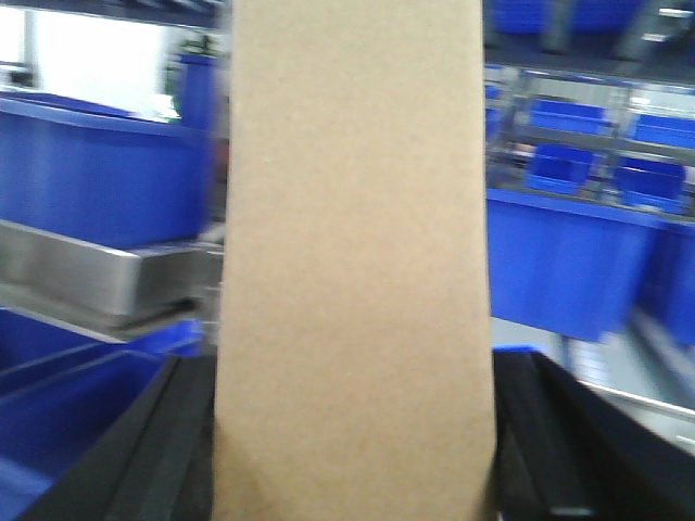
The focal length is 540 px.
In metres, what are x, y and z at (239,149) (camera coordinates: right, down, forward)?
(-0.018, -0.015, 0.088)

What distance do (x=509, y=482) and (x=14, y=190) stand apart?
698 mm

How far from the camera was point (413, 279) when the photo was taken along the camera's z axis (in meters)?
0.086

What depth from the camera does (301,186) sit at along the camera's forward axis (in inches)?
3.42

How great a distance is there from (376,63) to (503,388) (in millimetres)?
58

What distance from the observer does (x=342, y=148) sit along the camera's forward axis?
0.087m

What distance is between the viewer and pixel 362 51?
8.9 cm

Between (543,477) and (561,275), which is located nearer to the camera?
(543,477)

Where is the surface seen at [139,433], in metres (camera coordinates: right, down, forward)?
(-0.030, 0.027, 0.077)

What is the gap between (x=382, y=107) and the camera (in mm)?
88

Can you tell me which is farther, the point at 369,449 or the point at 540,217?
the point at 540,217

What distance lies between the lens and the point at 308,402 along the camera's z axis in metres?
0.085

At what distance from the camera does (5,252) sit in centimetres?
66.0

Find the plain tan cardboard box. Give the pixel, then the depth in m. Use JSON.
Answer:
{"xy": [353, 217], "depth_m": 0.086}

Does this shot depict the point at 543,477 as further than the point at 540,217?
No

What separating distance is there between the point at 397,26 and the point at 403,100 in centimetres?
1.3

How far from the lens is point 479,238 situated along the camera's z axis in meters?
0.088
